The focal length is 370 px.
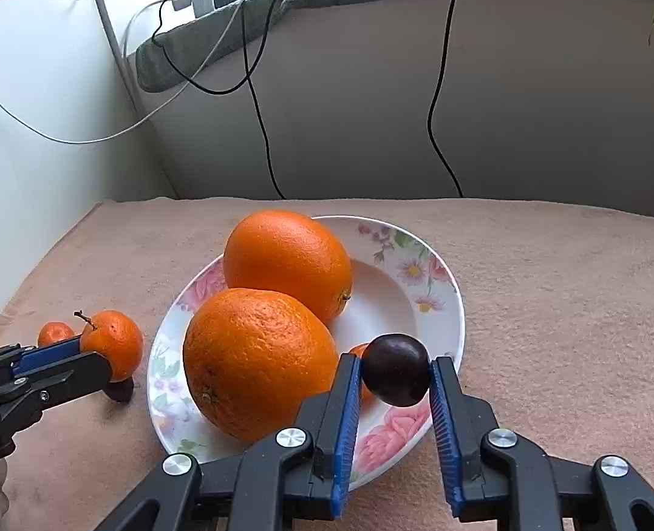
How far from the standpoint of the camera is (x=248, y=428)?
0.467 feet

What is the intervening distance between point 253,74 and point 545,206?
36.4 centimetres

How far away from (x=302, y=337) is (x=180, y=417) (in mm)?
92

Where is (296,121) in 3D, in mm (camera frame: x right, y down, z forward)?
(-43, -177, 439)

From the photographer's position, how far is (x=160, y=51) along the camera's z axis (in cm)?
44.6

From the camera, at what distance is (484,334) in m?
0.189

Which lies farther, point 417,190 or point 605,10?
point 417,190

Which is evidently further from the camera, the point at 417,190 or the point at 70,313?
the point at 417,190

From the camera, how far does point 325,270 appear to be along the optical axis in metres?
0.188

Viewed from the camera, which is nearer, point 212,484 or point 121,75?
point 212,484

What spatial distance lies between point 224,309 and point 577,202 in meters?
0.399

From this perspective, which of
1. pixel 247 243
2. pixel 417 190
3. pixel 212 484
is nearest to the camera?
pixel 212 484

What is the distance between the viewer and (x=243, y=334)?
141mm

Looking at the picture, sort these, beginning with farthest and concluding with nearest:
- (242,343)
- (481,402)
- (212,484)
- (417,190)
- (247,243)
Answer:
(417,190) → (247,243) → (242,343) → (481,402) → (212,484)

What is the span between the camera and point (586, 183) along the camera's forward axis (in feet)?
1.107

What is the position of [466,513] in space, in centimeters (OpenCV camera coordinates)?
(2.7, 5.2, 6.1)

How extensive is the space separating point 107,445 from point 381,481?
0.603 ft

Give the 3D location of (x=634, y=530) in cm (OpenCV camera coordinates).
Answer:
(5.2, 4.8, 3.6)

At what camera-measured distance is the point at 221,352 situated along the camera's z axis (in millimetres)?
140

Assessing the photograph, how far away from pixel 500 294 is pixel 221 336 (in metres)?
0.157

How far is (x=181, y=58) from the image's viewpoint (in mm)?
440

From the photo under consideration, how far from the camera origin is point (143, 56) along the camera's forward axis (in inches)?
18.10

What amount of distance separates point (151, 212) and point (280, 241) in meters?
0.305
